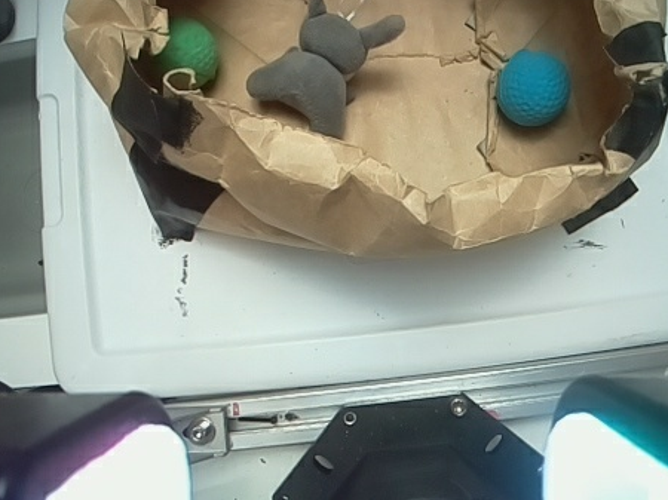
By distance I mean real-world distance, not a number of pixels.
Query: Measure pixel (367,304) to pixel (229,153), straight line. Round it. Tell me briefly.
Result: Between pixel (367,304) and pixel (229,153), the distance is 0.13 m.
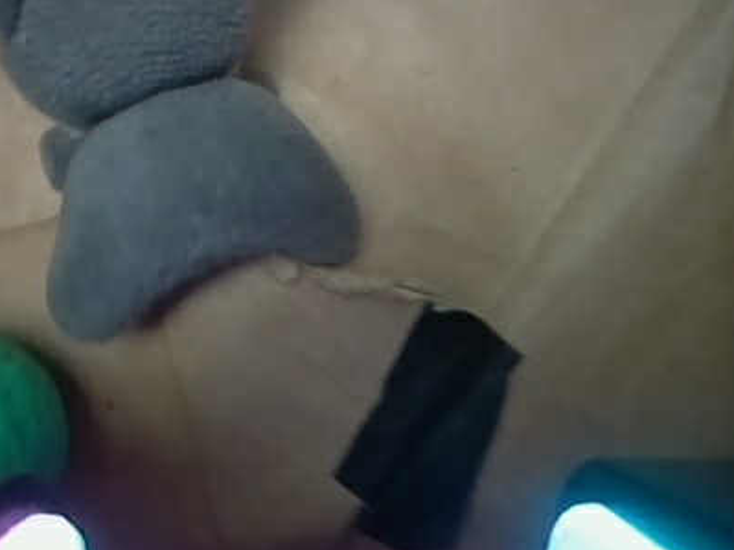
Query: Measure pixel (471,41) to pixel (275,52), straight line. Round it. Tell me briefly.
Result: Between pixel (471,41) and pixel (275,52), the distance is 0.04 m.
